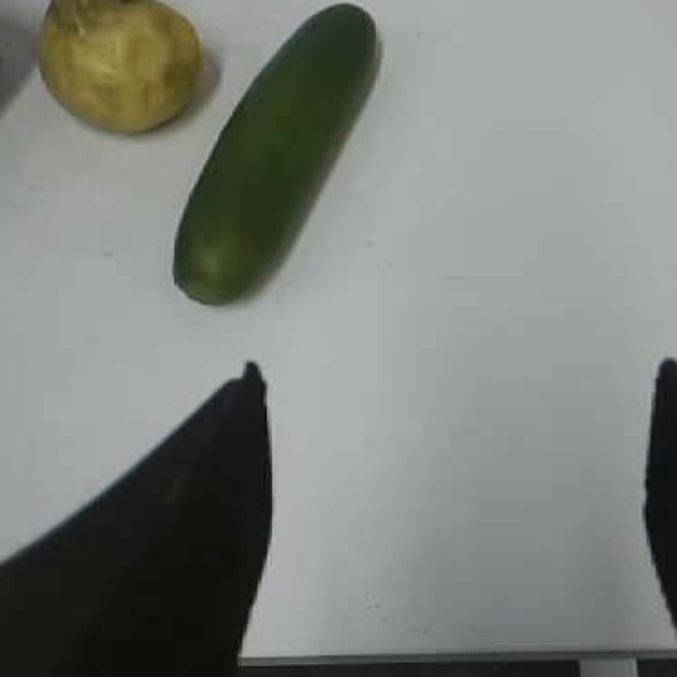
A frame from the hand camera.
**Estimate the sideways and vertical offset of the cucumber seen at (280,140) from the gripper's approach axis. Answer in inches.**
2.9 left and 1.9 down

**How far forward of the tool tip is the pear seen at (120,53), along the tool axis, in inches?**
12.1

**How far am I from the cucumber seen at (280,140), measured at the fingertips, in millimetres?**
296

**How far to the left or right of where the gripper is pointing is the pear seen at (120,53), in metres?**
0.147 left

